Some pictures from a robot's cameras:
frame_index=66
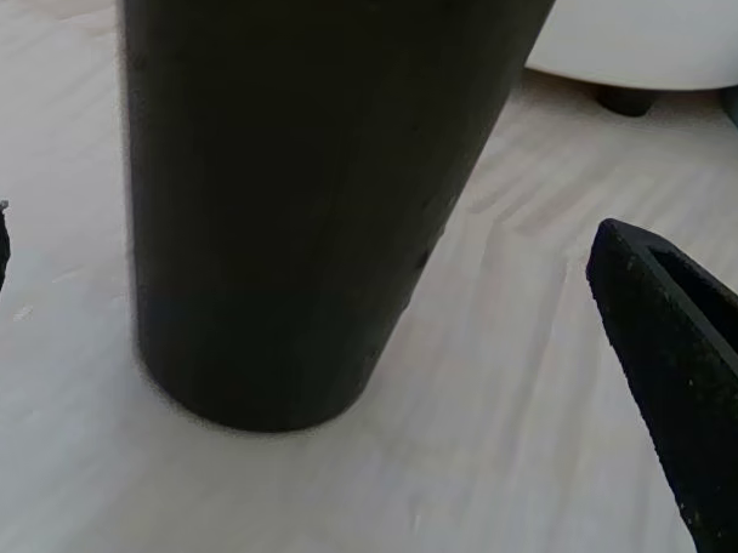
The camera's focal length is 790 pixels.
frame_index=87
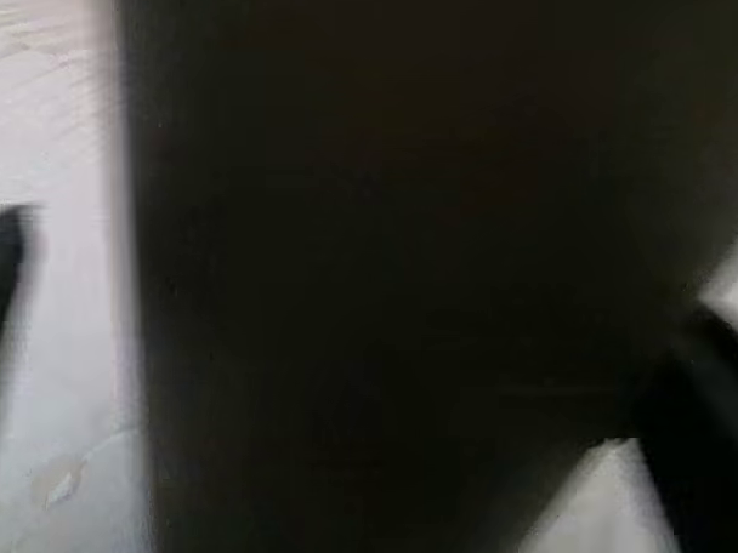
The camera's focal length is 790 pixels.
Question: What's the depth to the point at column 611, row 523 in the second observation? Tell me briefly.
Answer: It's 0.179 m away.

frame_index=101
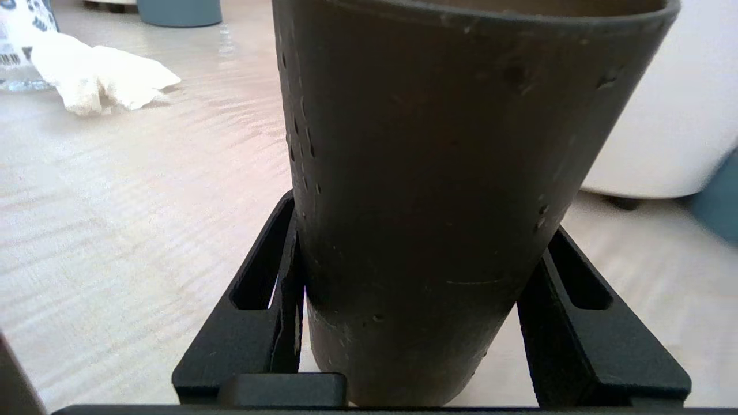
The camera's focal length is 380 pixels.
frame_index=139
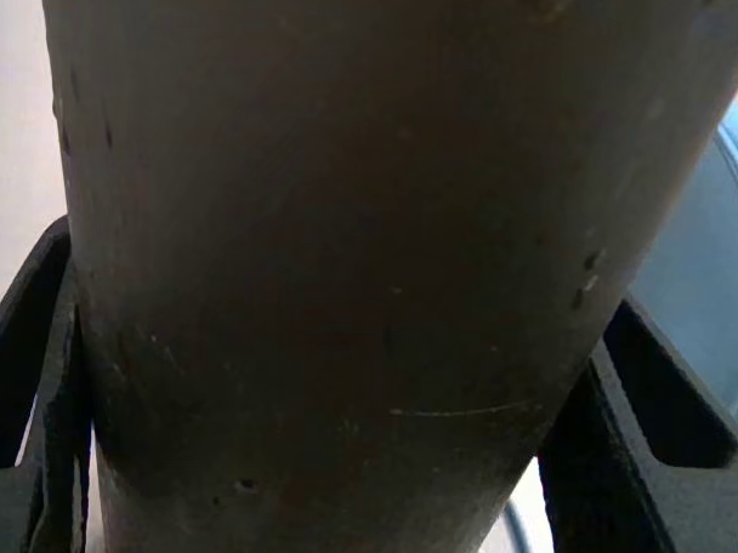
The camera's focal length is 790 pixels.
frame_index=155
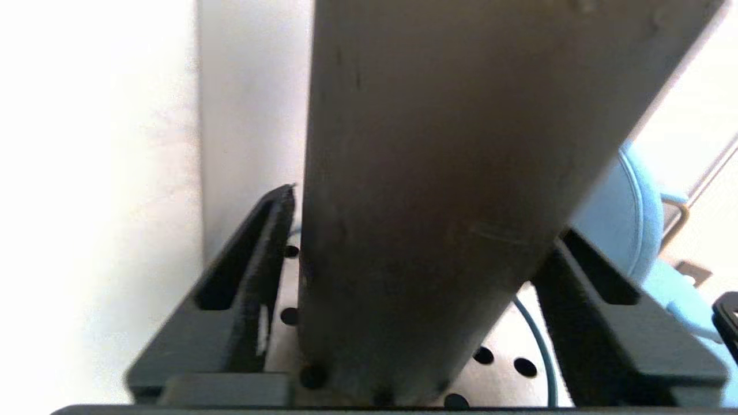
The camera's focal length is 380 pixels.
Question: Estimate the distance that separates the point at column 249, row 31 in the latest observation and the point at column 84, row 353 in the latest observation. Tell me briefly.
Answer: Best guess: 0.114 m.

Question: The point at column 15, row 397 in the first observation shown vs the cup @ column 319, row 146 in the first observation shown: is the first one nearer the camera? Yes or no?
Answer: No

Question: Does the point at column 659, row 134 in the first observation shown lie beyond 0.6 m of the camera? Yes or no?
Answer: No

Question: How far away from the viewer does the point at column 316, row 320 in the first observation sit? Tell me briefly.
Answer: Around 0.168 m.

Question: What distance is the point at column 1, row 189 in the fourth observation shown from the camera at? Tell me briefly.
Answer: It's 0.141 m away.

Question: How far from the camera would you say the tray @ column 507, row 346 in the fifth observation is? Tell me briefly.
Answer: I'd estimate 0.161 m.

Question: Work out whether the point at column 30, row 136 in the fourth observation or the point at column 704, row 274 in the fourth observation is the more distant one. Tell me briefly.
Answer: That would be the point at column 704, row 274 in the fourth observation.

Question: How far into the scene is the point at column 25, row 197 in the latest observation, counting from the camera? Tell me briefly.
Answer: 0.090 m, roughly.

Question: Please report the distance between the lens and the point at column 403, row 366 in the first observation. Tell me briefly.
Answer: Its depth is about 0.230 m.

